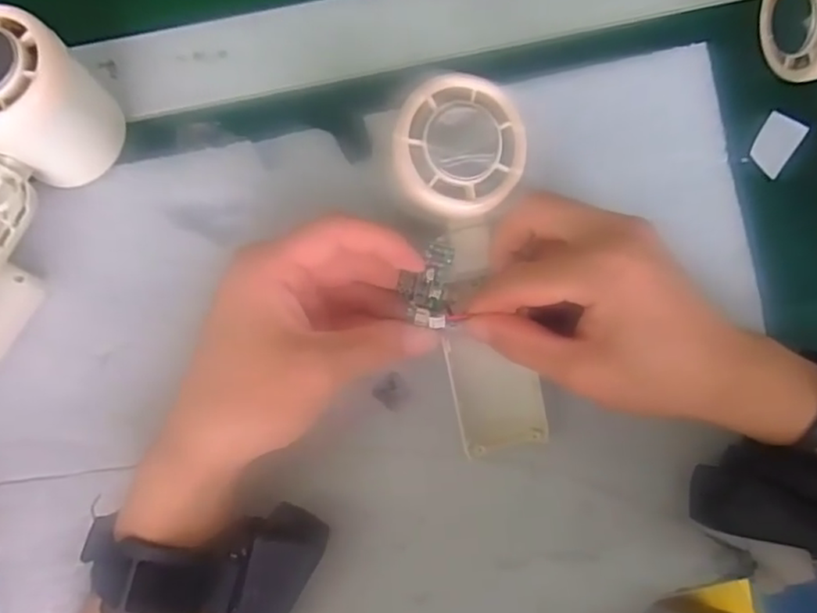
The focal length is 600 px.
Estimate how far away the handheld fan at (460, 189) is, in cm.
27.0
